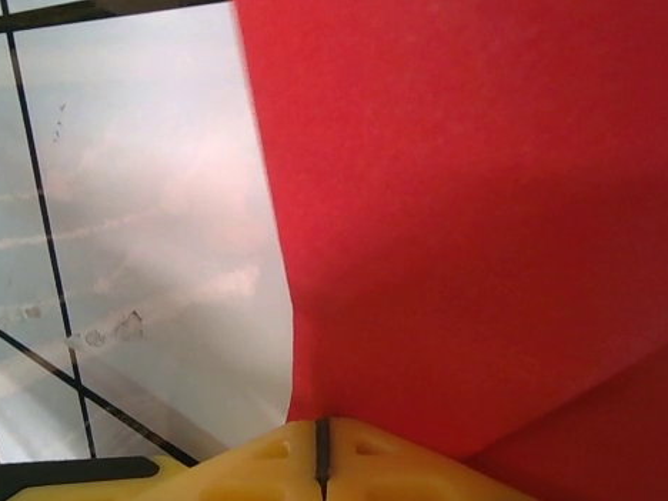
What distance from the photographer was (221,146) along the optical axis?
0.09m

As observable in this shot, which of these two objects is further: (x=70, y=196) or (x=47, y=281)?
(x=47, y=281)

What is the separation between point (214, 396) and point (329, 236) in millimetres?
54

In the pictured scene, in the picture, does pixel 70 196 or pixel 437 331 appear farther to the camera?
pixel 70 196

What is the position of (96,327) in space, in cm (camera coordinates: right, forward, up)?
(-6.2, 14.4, -2.0)

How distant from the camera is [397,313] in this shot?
77mm

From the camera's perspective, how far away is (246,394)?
0.11m

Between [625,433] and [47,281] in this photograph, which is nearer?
[625,433]

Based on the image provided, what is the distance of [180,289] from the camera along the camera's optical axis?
0.375ft

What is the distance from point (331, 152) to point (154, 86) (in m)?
0.04

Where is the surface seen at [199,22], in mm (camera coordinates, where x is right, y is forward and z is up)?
(-22, 89, 37)

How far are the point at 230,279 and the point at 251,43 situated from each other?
0.137 ft

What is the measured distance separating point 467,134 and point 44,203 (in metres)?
0.12

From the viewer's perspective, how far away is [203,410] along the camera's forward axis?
0.12m

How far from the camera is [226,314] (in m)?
0.11

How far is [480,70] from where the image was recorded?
61 mm

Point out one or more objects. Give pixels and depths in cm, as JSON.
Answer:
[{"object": "thin bright red folded paper", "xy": [498, 153], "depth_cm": 6.2}]

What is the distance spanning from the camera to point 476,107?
0.205 feet
